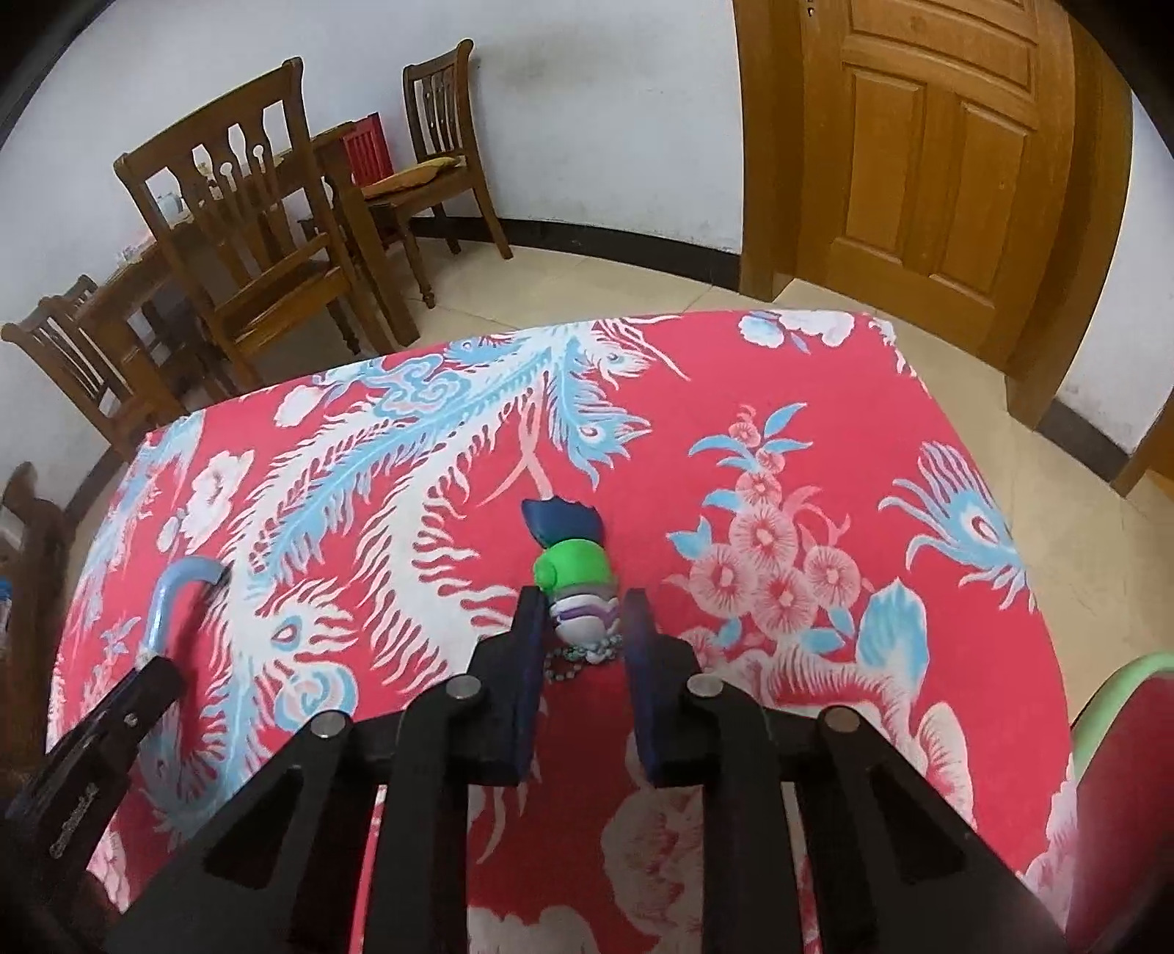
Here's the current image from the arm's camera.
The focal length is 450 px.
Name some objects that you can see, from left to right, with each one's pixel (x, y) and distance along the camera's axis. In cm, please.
red plastic chair: [366, 147]; 144.2 cm
yellow cushion: [420, 174]; 120.0 cm

